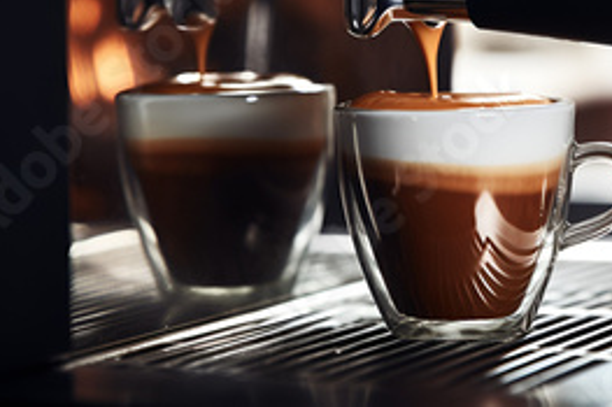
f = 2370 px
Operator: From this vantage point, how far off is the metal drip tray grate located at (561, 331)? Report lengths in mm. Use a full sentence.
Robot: From the lens, the metal drip tray grate located at (561, 331) is about 803 millimetres away.
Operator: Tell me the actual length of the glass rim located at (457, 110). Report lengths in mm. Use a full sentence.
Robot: Measured end to end, the glass rim located at (457, 110) is approximately 79 millimetres.
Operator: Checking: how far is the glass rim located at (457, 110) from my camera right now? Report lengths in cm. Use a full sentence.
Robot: In camera coordinates, the glass rim located at (457, 110) has a depth of 76.5 centimetres.
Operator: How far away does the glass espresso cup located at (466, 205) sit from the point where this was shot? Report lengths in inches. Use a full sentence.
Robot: The z-distance from the camera to the glass espresso cup located at (466, 205) is 30.5 inches.
